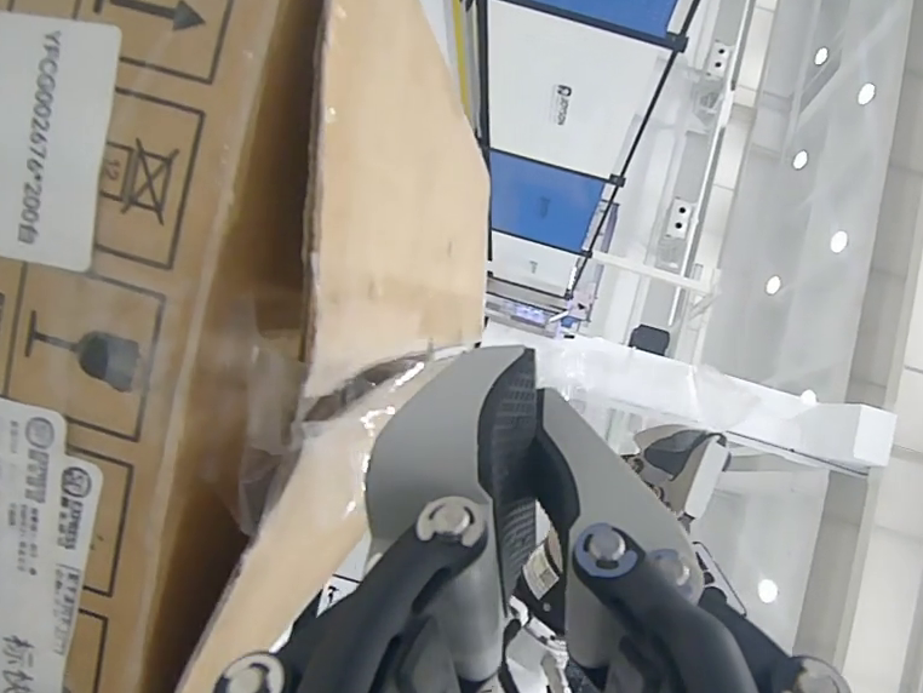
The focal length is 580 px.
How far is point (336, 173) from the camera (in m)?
0.140
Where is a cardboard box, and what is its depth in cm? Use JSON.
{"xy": [293, 188], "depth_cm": 13.5}
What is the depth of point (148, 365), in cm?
12.1
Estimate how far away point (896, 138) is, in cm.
528.7
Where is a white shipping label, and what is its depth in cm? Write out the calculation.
Position in the image: (51, 76)
Opposite edges: (25, 260), (58, 18)
Span in the image = √((58 - 25)² + (260 - 18)²) = 244 px
True span ≈ 5.0 cm
Depth = focal length × true span / span in the image = 580 × 5.0 / 244 = 11.9 cm
